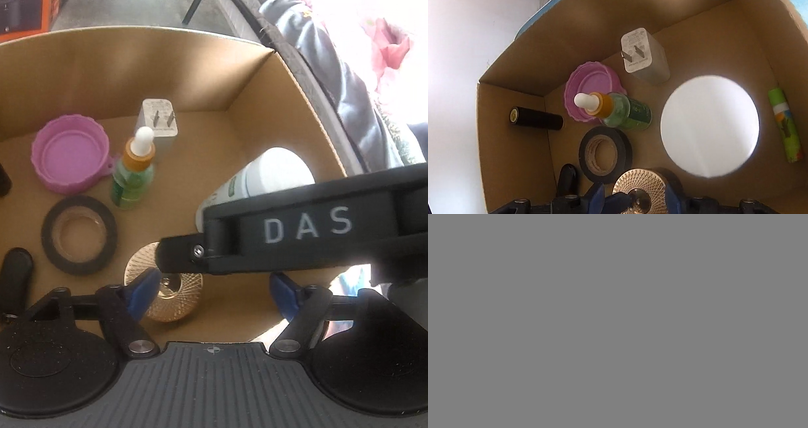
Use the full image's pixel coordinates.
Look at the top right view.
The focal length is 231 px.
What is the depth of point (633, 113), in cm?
20.2
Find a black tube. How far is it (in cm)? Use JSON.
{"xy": [536, 117], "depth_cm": 25.2}
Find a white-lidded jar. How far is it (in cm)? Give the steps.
Position in the image: (709, 125)
Endpoints: (701, 75), (716, 177)
Span in pixels = √((716 - 701)² + (177 - 75)²) = 103 px
True span ≈ 5.0 cm
Distance = focal length × true span / span in pixels = 231 × 5.0 / 103 = 11.2 cm
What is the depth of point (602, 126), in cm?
24.7
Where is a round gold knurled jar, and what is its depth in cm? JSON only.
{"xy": [641, 199], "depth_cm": 17.2}
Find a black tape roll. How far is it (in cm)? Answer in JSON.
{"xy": [605, 154], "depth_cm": 25.9}
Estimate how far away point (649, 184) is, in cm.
16.5
